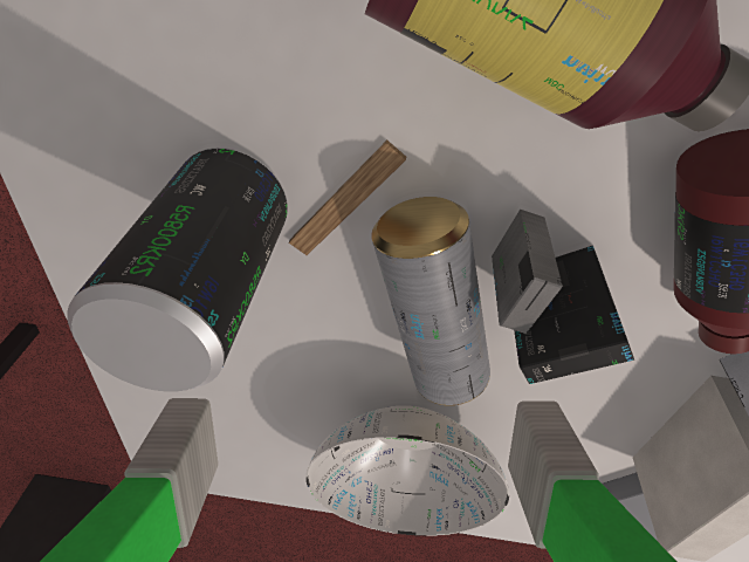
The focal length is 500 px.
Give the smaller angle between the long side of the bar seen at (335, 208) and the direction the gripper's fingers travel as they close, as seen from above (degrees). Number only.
50

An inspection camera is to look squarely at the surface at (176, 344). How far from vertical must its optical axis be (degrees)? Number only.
0

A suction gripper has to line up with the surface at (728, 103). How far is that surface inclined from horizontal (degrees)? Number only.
3

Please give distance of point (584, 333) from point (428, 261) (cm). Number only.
9

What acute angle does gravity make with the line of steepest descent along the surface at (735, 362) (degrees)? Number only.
0

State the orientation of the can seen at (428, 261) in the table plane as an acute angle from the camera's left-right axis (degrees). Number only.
76

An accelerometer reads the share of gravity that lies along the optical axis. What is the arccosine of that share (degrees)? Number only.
42

